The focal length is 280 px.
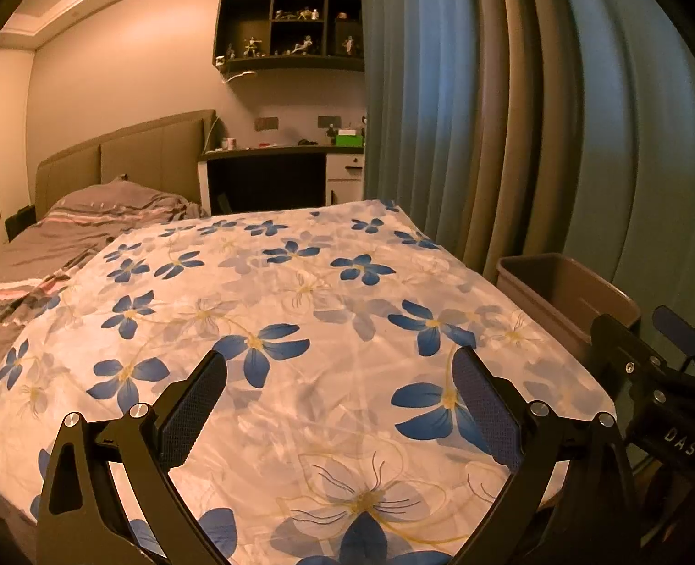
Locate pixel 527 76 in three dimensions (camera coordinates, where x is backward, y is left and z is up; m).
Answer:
(-0.337, -0.350, 0.388)

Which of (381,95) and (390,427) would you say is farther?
(381,95)

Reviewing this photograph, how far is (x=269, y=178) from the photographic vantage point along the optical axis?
155.3cm

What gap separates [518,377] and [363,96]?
2.110 meters

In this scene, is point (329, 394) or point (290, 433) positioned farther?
point (329, 394)

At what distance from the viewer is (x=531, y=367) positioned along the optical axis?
0.804 feet

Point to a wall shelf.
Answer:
(292,29)

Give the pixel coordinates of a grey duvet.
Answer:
(91, 217)

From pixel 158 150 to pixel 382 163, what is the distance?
144.2 cm

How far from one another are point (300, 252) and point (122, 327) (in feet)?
1.058

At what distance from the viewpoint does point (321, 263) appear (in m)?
0.453

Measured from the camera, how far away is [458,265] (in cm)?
46.1

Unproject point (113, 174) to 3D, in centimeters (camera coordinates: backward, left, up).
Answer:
(-131.4, 162.3, 73.6)

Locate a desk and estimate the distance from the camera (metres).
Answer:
(273, 166), 1.506 metres

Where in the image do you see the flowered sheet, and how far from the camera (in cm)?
(297, 304), 34.7 cm

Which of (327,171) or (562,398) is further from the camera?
(327,171)

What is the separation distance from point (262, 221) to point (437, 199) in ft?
1.615

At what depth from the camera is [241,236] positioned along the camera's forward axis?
1.830 ft

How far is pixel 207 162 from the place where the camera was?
1.274 meters

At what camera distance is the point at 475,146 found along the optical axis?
1.925 feet

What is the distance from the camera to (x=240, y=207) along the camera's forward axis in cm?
167.0
